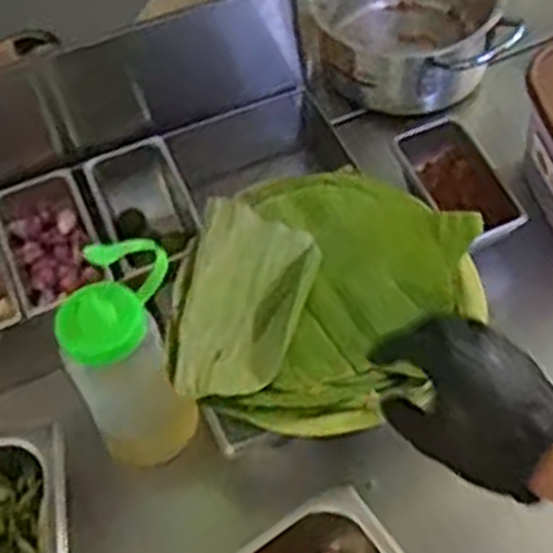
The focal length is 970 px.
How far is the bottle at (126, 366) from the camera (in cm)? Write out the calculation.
Edge pixels: (100, 243), (146, 467)
Physical size: about 16.9 cm
Apparent size = sqrt((146 - 100)^2 + (467 - 243)^2) = 229 px
Depth = focal length * physical size / apparent size = 970 * 16.9 / 229 = 71.6 cm
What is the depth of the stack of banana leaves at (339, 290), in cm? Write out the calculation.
Edge pixels: (173, 304), (487, 304)
Physical size: about 24.7 cm
Apparent size = 487 - 173 = 314 px
Depth = focal length * physical size / apparent size = 970 * 24.7 / 314 = 76.3 cm
